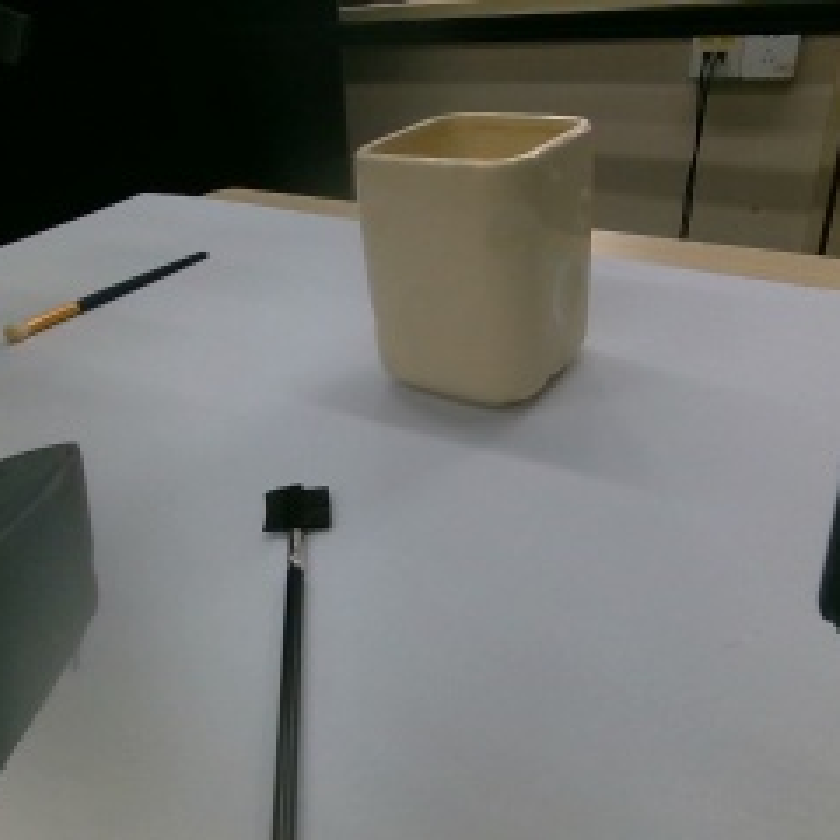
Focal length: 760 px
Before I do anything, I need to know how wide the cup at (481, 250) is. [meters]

0.098 meters

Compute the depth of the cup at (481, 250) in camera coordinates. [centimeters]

29.5 centimeters

